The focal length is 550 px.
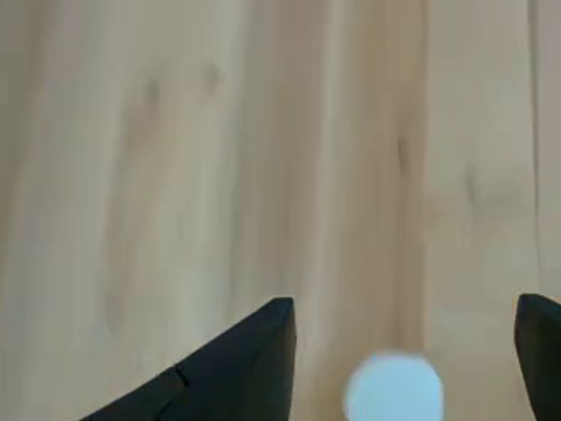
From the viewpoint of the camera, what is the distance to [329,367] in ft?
0.675

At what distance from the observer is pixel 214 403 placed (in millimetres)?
66

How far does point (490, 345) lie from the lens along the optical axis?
196 mm

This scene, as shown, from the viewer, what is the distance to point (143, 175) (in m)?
0.243

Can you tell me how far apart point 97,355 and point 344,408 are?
0.327ft

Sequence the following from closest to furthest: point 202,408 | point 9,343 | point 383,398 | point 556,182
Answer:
point 202,408, point 383,398, point 556,182, point 9,343

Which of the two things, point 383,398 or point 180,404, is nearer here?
point 180,404

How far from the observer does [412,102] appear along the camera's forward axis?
8.97 inches

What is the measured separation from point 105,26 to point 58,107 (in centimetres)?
4.4

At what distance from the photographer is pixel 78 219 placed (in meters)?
0.243

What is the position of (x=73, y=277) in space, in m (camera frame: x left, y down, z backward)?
(0.083, 0.028, -0.236)

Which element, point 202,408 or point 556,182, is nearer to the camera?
point 202,408

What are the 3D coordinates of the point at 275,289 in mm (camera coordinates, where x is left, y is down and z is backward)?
(1, 31, -218)

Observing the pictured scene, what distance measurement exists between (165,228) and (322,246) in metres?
0.066

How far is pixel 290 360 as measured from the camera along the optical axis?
0.099 metres

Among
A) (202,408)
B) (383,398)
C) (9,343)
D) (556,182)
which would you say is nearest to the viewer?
(202,408)

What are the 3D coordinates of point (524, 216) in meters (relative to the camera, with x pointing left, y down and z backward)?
(-0.096, 0.002, -0.206)

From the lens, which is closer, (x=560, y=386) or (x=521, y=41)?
(x=560, y=386)

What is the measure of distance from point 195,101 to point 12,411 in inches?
5.68

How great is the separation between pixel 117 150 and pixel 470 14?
164 mm

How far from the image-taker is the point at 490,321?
19.8cm

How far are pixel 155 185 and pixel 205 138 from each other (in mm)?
29

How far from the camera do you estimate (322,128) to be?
233 mm
